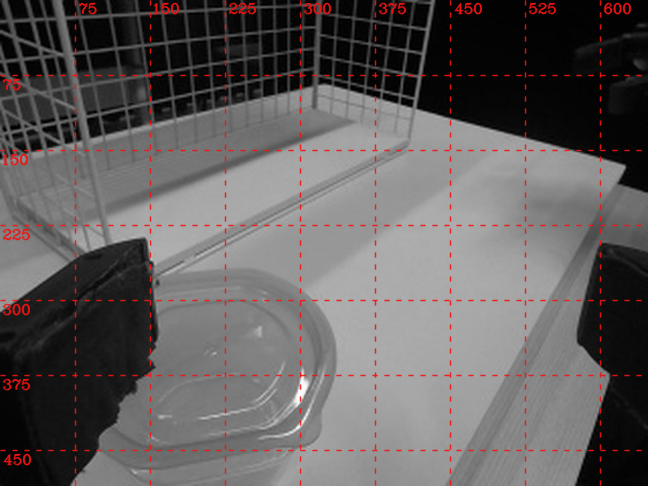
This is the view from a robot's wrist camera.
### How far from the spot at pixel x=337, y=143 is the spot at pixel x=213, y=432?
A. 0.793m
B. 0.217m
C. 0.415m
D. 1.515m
C

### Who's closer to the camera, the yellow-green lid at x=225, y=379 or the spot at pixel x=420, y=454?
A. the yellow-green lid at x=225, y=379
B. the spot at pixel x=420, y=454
A

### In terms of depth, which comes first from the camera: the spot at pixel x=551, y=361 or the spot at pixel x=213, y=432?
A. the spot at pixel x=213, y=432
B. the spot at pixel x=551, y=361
A

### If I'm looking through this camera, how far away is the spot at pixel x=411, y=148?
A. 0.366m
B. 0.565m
B

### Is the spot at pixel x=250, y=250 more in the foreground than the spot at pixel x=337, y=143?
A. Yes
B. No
A

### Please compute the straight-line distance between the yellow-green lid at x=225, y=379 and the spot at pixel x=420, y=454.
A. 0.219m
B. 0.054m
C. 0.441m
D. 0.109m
D

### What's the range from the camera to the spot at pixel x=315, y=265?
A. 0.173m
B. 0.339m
B

